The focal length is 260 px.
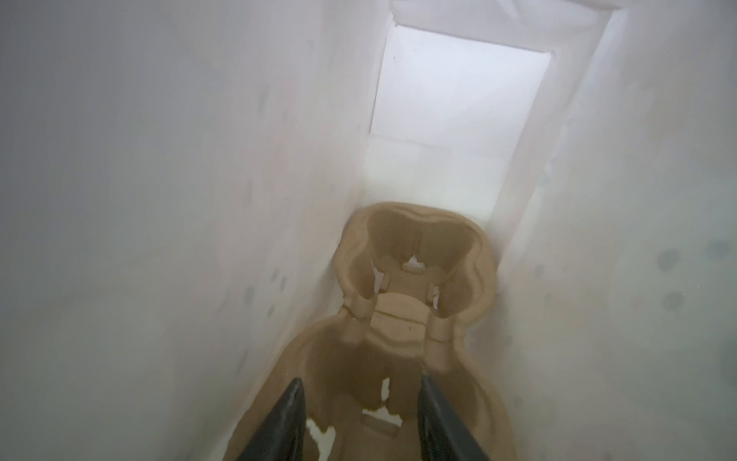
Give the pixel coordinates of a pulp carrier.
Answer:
(398, 319)

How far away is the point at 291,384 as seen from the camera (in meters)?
0.089

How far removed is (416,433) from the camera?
0.557ft

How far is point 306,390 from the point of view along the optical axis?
0.142 m

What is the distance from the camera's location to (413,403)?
177 mm

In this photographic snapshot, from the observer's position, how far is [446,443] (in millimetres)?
64

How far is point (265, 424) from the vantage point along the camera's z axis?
0.071 metres

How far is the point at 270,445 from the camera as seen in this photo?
6.4 cm

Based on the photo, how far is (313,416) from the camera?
15.0 cm
